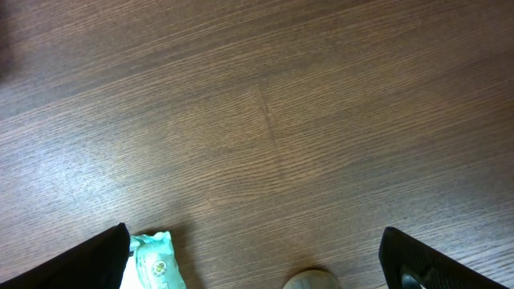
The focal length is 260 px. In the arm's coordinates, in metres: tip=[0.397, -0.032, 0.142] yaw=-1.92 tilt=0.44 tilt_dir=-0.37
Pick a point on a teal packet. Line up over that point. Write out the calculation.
Teal packet: pixel (156, 265)
Where the gripper would land: (253, 183)
Error right in the picture ≈ -0.080 m
Error up in the picture ≈ -0.065 m
Picture right, in the arm's axes = (cos(yaw), sin(yaw)) = (cos(-1.92), sin(-1.92)) = (-0.342, -0.940)
Picture up, in the arm's axes = (-sin(yaw), cos(yaw)) = (0.940, -0.342)
Move = error right · picture right + error up · picture up = -0.080 · (-0.342, -0.940) + (-0.065) · (0.940, -0.342) = (-0.034, 0.097) m
Goal = tip + move = (0.397, -0.032) + (-0.034, 0.097) = (0.363, 0.065) m
Distance to move = √((-0.034)² + 0.097²) = 0.103 m
Lined up already (within 0.02 m)? 0.103 ≥ 0.02, so no
